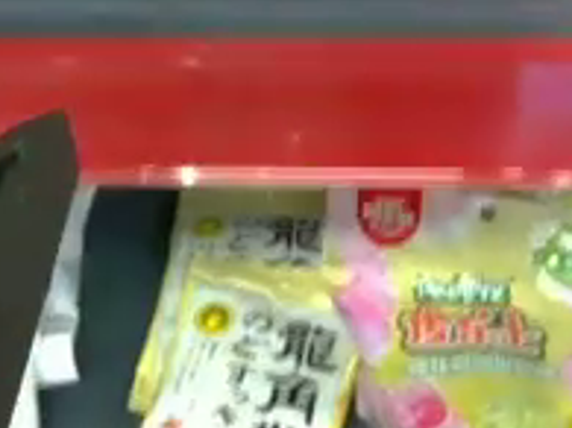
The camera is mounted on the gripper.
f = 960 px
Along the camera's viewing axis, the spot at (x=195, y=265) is 69 cm out.
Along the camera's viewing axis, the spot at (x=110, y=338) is 69 cm out.
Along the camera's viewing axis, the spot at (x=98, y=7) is 26 cm out.
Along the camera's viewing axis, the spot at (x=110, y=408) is 66 cm out.
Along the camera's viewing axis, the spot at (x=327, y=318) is 65 cm out.
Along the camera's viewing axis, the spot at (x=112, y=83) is 26 cm out.
